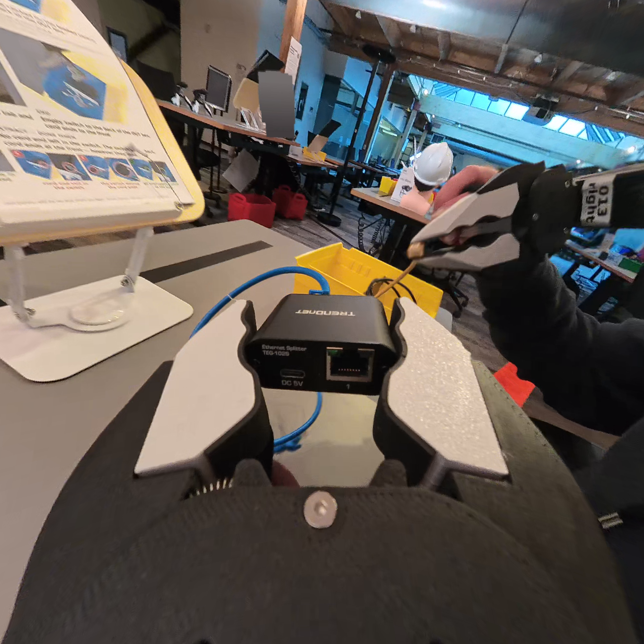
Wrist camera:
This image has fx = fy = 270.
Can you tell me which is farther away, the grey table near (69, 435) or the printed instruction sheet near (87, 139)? I'd go with the printed instruction sheet.
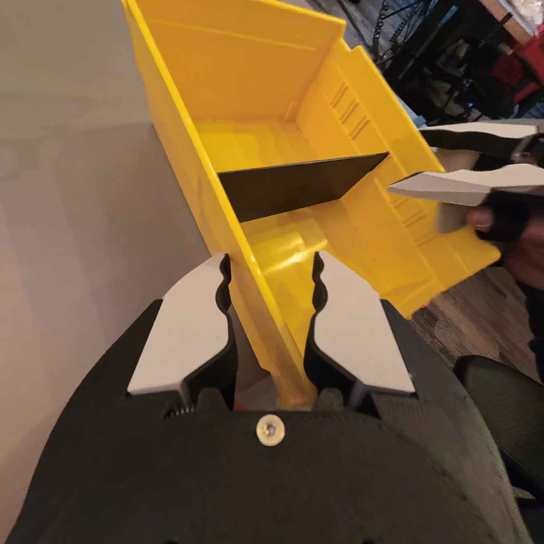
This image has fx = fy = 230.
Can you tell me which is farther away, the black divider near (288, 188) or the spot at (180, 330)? I'd go with the black divider near (288, 188).
